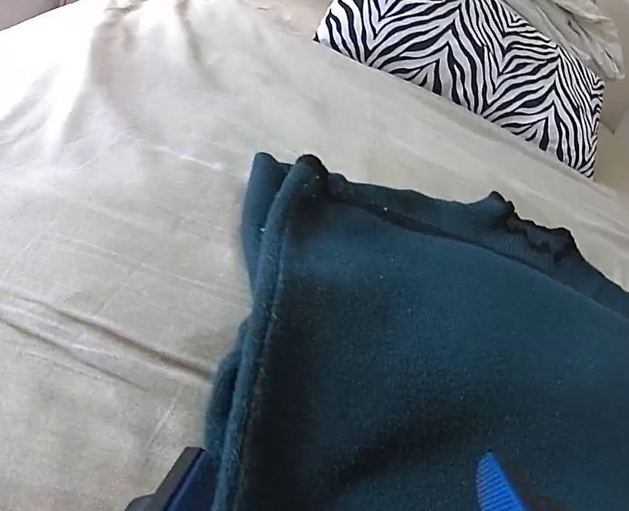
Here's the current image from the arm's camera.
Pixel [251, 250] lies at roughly 23.4 centimetres from the camera.
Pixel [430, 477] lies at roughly 16.3 centimetres from the camera.
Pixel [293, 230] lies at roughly 24.2 centimetres from the camera.
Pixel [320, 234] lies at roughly 25.3 centimetres from the camera.
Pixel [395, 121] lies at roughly 50.6 centimetres from the camera.
